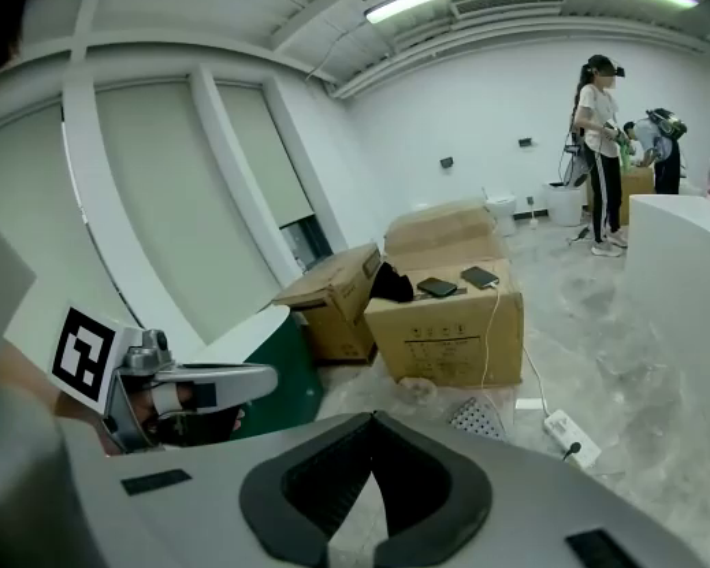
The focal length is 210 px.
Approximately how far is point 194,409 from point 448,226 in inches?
41.23

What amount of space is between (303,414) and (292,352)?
323 millimetres

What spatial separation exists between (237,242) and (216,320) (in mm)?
608

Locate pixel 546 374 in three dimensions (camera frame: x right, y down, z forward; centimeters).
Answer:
(79.0, 35.3, 59.7)

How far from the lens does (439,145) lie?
256.1cm

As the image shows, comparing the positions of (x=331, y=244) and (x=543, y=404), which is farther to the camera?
(x=331, y=244)

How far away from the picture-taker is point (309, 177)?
2.100m

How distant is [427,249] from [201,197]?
5.153 feet

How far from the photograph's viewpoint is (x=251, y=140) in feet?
5.559

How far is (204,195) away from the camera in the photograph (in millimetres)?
1323

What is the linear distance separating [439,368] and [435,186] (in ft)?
9.482

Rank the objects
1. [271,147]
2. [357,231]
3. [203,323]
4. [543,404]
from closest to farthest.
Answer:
[543,404], [203,323], [271,147], [357,231]

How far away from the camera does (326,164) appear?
2.210 meters

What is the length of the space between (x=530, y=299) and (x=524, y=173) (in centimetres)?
229.9

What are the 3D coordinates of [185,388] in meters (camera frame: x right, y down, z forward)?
(-0.127, 0.072, 0.118)

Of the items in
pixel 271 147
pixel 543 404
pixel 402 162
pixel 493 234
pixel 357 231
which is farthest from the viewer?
pixel 402 162

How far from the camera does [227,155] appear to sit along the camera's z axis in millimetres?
1342

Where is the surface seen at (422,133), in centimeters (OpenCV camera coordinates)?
(90.8, -218.7, 258.8)

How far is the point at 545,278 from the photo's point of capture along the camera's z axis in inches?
45.06

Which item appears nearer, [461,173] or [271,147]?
[271,147]

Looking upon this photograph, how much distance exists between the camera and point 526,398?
0.565 meters

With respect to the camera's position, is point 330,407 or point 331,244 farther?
point 331,244

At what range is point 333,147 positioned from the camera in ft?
7.766
